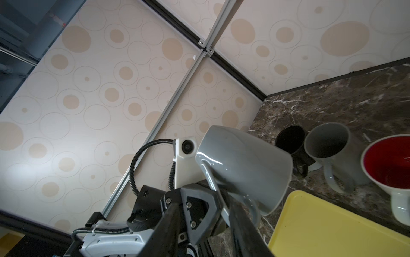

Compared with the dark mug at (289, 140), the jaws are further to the left in the image.
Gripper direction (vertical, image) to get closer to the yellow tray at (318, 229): down.
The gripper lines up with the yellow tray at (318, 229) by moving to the right.
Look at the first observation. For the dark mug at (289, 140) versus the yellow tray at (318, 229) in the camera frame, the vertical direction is up.
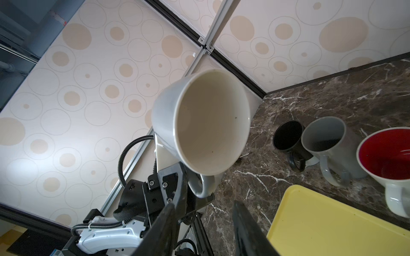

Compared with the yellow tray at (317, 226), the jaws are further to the left in the image.
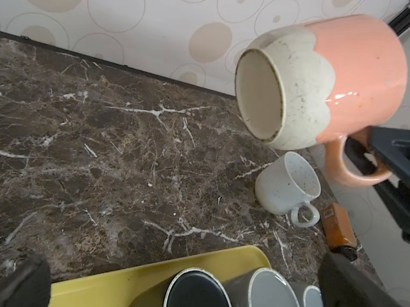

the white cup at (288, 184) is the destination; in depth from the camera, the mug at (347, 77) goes farther
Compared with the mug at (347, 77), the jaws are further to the left in the image.
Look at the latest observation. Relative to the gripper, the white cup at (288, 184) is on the right.
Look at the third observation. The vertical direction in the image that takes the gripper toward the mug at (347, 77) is up.
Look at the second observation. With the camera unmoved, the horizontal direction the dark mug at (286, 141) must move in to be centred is left.
